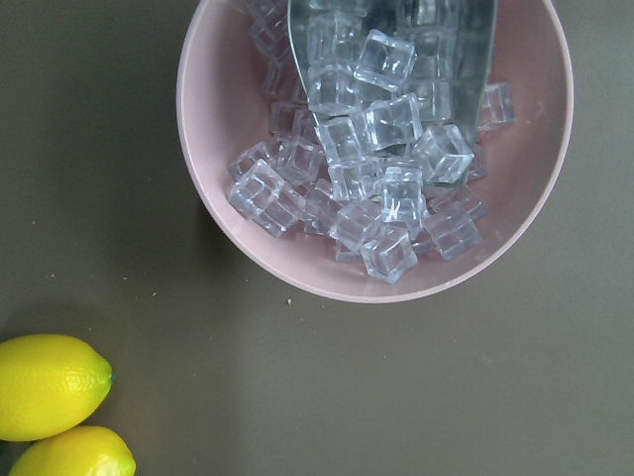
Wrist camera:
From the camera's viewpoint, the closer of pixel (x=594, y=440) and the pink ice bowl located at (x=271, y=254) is the pink ice bowl located at (x=271, y=254).
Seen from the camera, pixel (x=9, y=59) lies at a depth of 31.3 centimeters.
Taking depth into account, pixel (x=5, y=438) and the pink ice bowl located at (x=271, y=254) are 21.6 centimeters apart.
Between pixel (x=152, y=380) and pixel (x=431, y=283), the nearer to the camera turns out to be pixel (x=431, y=283).
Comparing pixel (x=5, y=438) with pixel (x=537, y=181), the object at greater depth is pixel (x=5, y=438).
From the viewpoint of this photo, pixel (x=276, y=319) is 34.5 centimeters away.
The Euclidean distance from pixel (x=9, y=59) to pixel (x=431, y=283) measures 31.7 centimeters.
